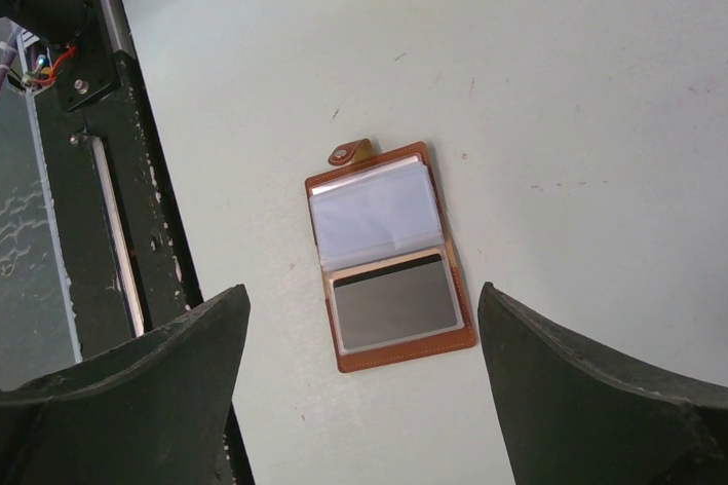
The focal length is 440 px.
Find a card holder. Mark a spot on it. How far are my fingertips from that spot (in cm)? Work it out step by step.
Where the fingertips would meet: pixel (361, 297), depth ≈ 14.9 cm
Card holder: pixel (396, 303), depth ≈ 32.5 cm
Ahead = object depth − fingertip depth = 32.5 − 14.9 = 17.6 cm
Right of the fingertips ≈ 2.4 cm
Down from the fingertips ≈ 2.5 cm
Straight-line distance = √(ahead² + right² + down²) = √(17.6² + 2.4² + 2.5²) = 17.9 cm
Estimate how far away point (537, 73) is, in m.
0.334
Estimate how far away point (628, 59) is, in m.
0.317
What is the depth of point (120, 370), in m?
0.080
